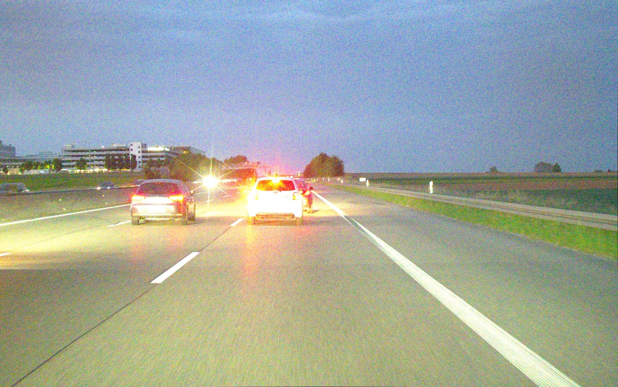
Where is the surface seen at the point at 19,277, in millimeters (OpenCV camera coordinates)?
(-4266, 1300, 16368)

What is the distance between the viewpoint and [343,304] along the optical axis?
13.0 meters

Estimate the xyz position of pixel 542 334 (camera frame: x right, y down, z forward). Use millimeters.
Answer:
(2253, 1379, 10553)

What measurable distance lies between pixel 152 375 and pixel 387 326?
11.2 ft

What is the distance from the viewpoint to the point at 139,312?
12.2 meters

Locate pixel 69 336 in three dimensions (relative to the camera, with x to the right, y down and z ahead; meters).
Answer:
(-2.23, 1.37, 10.33)

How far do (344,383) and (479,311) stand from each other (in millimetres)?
4649

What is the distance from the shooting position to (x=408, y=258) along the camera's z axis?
2055 cm

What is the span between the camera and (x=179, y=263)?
19.1 m

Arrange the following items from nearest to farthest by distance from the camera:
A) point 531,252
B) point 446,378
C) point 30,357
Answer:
point 446,378, point 30,357, point 531,252

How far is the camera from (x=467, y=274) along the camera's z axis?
56.3 ft

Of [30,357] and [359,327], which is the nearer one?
[30,357]

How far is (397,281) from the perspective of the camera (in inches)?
626

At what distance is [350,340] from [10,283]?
6885mm

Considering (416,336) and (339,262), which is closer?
(416,336)

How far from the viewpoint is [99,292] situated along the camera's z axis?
1432cm

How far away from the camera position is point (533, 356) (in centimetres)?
932

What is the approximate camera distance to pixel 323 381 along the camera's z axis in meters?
8.21

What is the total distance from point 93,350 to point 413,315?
3949 millimetres

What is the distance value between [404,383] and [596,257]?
44.8 ft

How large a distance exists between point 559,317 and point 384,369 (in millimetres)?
3884

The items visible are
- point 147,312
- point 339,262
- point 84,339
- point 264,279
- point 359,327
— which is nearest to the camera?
point 84,339

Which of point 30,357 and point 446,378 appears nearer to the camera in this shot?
point 446,378
